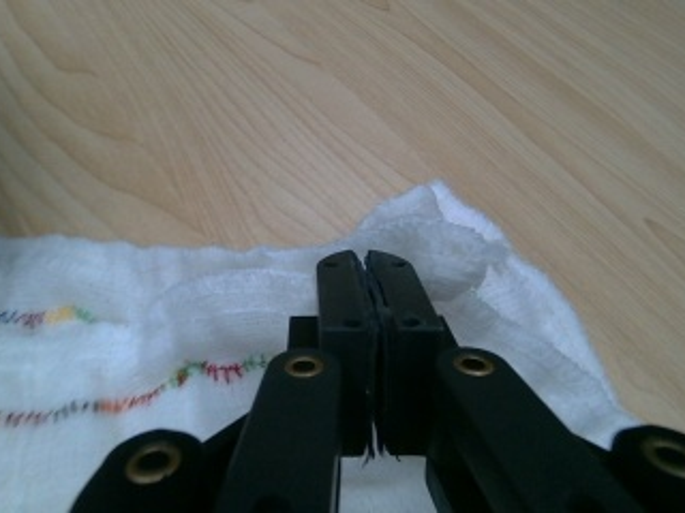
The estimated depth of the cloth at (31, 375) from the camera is 12 cm.
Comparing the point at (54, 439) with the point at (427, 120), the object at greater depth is the point at (427, 120).
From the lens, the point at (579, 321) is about 17 cm away.
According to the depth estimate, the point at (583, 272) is 18 cm from the camera.
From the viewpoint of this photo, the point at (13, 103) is 20 cm away.
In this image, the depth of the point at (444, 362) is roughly 7 cm.
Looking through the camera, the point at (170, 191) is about 18 cm away.
